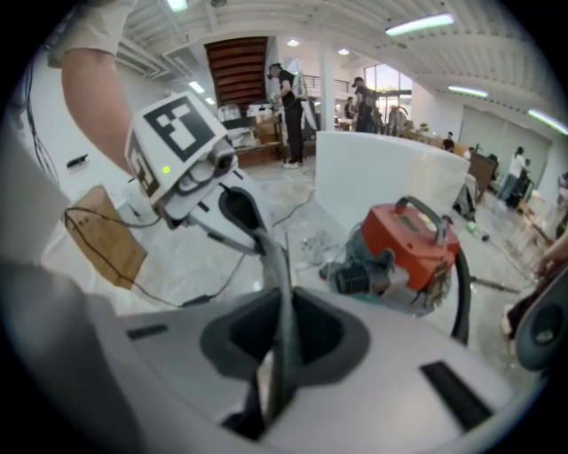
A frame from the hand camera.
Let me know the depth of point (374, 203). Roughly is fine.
57 centimeters
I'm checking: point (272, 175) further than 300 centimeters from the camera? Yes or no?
no
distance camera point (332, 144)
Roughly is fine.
73 centimeters
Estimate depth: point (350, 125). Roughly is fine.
240 centimeters
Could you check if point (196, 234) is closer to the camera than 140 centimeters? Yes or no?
yes
